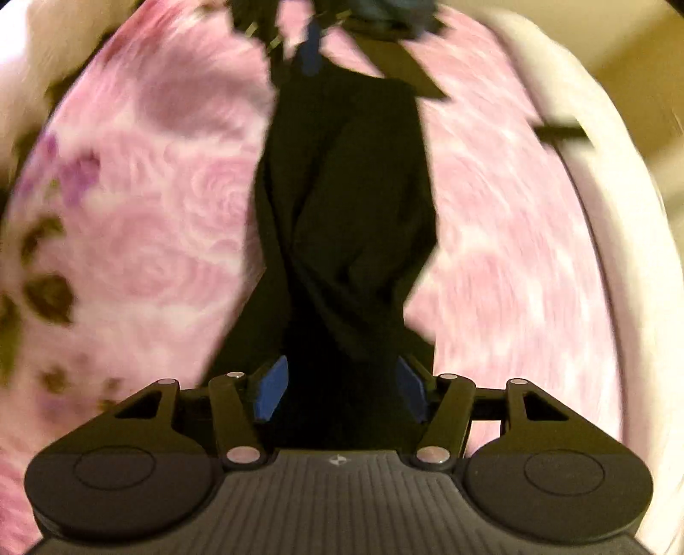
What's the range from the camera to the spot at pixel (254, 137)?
Maybe 30.2 cm.
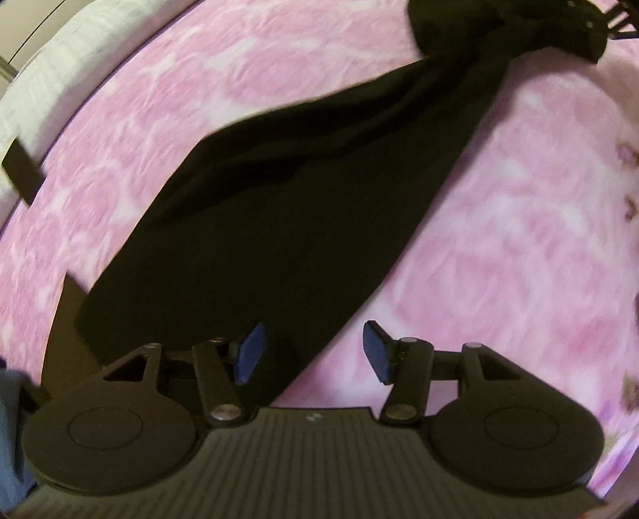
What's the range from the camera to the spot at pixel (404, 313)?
Maybe 17.2 cm.
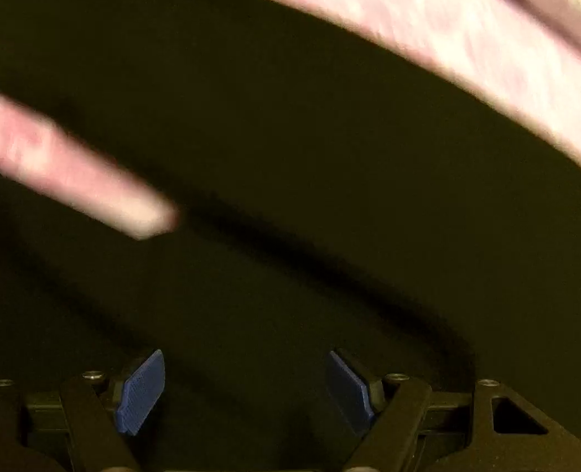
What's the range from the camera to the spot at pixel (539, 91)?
Maybe 40.8 cm.
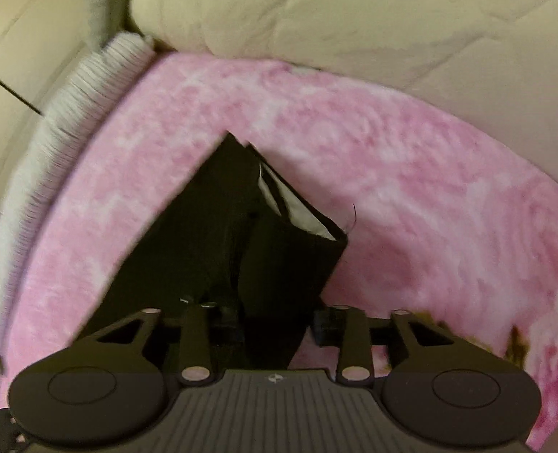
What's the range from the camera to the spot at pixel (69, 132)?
Maybe 54.4 cm.
